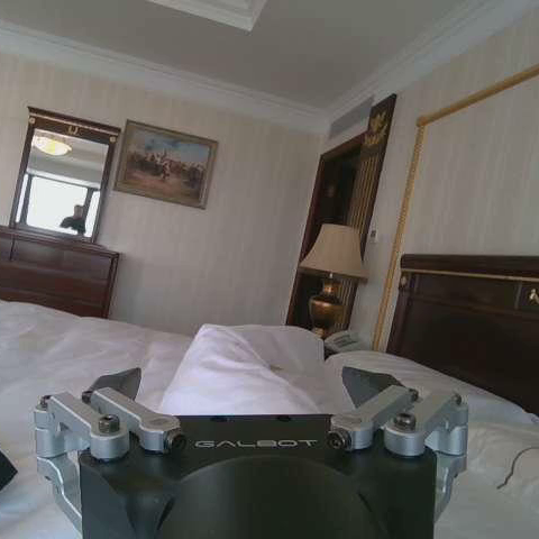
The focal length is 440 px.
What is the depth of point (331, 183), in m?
3.804
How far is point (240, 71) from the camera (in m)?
3.484
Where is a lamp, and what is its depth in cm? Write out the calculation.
Pixel: (332, 258)
Edges: (310, 311), (356, 230)
Size in pixels = √((356 - 310)² + (311 - 230)²) = 93 px
Real size ≈ 56.4 cm
Depth = focal length × real size / size in pixels = 440 × 56.4 / 93 = 266.8 cm
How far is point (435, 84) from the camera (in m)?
2.432
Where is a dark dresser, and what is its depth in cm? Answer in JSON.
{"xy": [0, 263], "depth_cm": 314.5}
